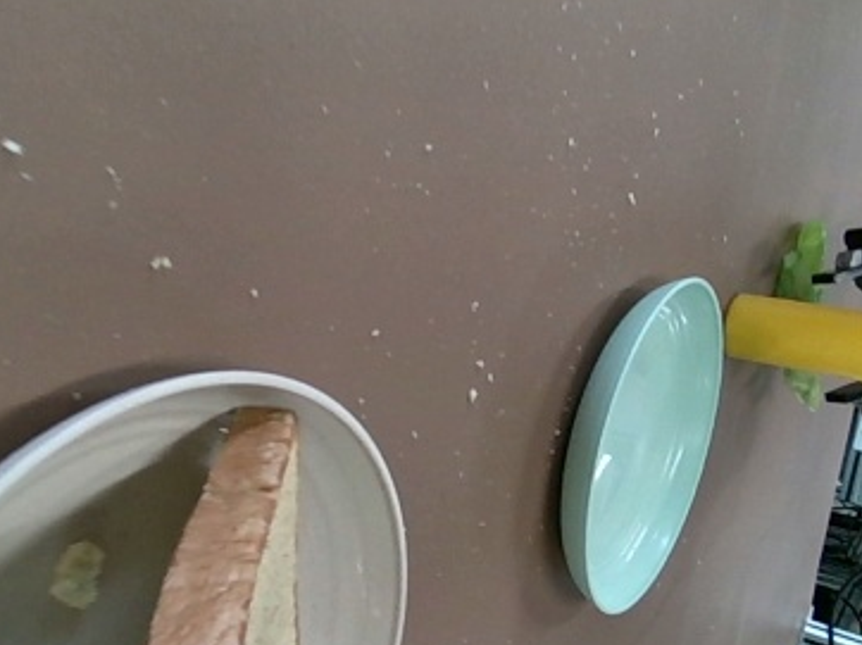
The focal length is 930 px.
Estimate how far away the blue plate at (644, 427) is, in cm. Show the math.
Actual size ≈ 19.0 cm
Edge pixels: (595, 605), (682, 280)
Size in the image = √((682 - 595)² + (605 - 280)²) = 336 px
Distance from the camera = focal length · actual size / size in the image = 930 · 19.0 / 336 = 52.6 cm
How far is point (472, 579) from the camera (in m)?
0.43
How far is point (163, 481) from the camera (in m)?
0.24
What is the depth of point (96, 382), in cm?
22.6
